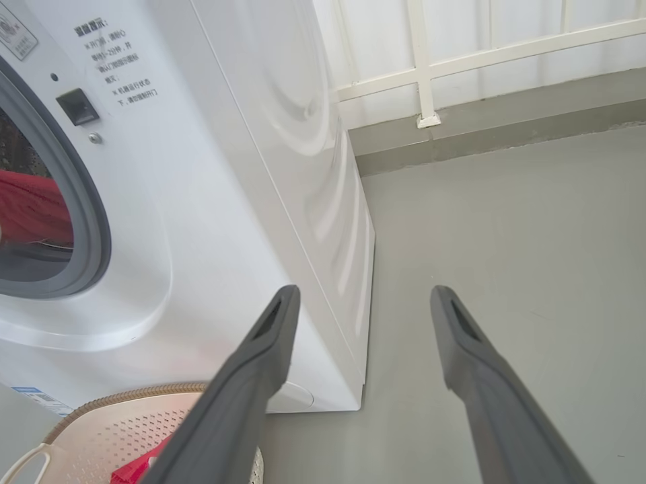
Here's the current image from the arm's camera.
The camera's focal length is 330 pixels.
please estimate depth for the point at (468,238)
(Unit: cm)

70.3

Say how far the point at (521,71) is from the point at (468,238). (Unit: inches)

29.5

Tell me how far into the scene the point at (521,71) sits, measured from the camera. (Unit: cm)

107.0

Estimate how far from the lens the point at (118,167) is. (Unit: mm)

277

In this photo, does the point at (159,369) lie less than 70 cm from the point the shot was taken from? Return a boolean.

True

